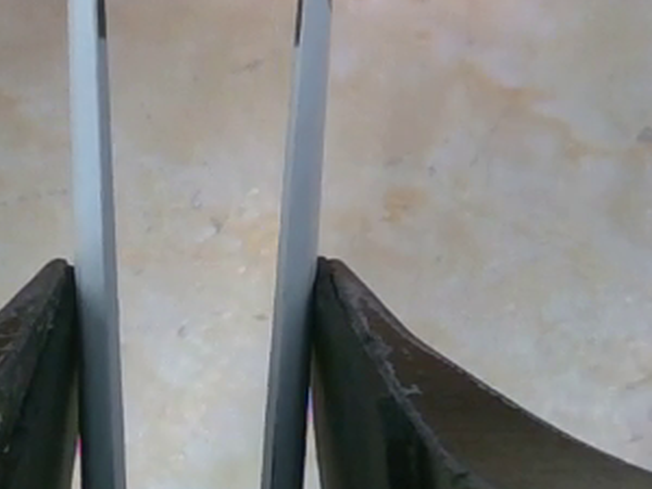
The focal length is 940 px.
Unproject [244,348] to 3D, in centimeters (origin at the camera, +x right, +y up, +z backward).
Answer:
(-3.0, -3.6, -33.8)

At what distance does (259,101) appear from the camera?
0.334m

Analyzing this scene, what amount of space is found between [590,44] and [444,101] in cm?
5.3

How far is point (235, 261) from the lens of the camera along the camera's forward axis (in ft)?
1.104

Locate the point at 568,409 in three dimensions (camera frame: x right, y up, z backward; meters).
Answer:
(0.080, -0.054, -0.332)

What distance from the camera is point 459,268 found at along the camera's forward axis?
0.333 m

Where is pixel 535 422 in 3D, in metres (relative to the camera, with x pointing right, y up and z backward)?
(0.019, -0.016, -0.091)

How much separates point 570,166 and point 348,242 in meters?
0.080

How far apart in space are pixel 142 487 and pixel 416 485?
11.28 inches

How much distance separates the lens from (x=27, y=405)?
0.092 metres

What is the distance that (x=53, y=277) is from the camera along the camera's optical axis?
0.425ft

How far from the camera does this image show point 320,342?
0.128 m

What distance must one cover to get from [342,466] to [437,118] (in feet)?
0.770

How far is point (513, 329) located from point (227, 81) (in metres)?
0.132

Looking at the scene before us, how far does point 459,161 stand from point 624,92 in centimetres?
6.0

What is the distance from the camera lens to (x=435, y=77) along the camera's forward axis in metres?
0.331

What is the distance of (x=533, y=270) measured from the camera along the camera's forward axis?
332 millimetres

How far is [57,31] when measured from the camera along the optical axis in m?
0.336
